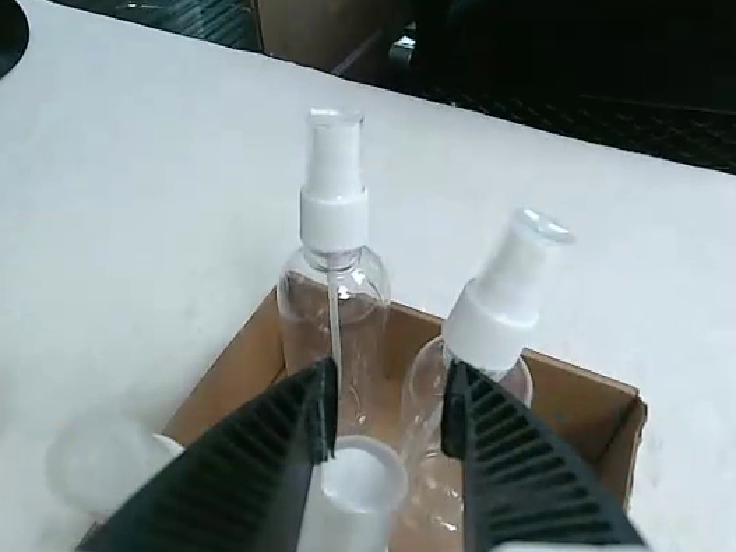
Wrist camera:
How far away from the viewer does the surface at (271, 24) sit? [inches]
About 41 in
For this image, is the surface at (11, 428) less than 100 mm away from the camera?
No
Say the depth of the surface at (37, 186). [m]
About 0.42 m
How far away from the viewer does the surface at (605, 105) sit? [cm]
About 56 cm
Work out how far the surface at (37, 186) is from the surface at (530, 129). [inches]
About 13 in
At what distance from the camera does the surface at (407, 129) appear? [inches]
About 18 in
